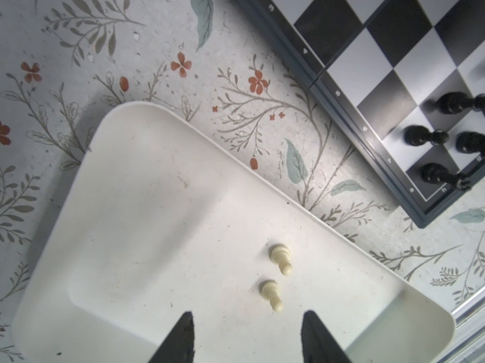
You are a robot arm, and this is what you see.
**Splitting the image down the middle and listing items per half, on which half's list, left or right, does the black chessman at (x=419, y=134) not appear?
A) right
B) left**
B

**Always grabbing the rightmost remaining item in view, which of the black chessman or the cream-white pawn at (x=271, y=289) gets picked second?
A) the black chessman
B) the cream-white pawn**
B

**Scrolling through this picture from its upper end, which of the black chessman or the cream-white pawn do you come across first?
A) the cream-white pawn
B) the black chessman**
B

